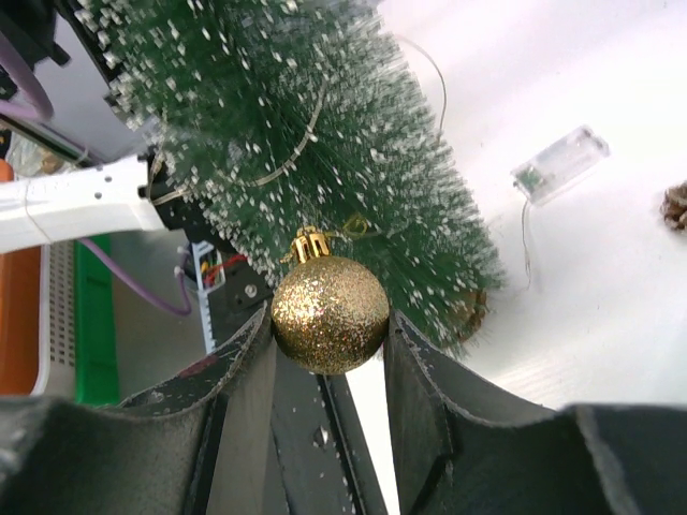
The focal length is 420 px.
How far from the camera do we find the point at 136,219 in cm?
41.5

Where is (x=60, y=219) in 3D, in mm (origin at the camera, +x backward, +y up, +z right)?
(-396, 40, -269)

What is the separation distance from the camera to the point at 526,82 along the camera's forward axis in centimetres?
43.4

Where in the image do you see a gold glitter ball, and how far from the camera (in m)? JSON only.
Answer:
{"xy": [330, 313], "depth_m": 0.121}

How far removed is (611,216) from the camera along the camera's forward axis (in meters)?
0.352

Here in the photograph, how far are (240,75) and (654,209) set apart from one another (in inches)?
13.89

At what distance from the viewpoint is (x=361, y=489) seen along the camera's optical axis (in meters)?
0.082

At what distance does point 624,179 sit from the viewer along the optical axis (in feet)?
1.175

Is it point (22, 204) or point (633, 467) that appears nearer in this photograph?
point (633, 467)

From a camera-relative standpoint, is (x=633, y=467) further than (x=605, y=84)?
No

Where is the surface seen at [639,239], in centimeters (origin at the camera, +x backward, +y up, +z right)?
(-33.7, 1.7, 24.0)

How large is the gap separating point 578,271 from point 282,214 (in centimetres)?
28.9

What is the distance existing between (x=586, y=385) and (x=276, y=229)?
28.3 centimetres

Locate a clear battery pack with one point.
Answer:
(558, 163)

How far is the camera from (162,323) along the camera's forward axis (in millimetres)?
540

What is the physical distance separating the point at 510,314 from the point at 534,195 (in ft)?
0.372

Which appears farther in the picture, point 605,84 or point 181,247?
point 181,247

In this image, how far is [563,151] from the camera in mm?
382

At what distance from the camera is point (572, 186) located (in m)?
0.375
